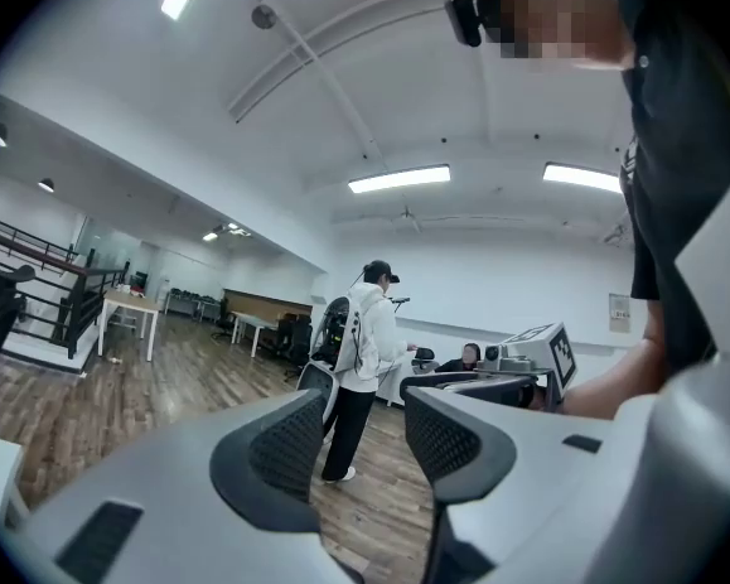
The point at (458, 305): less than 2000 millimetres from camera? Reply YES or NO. NO
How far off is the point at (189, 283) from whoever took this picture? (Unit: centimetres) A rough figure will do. 461 centimetres
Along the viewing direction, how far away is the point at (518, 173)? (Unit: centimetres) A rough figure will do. 173 centimetres
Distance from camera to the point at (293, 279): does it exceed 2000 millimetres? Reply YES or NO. YES
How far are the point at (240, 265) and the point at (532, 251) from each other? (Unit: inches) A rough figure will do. 293 inches
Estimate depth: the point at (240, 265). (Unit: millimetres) 5562 millimetres
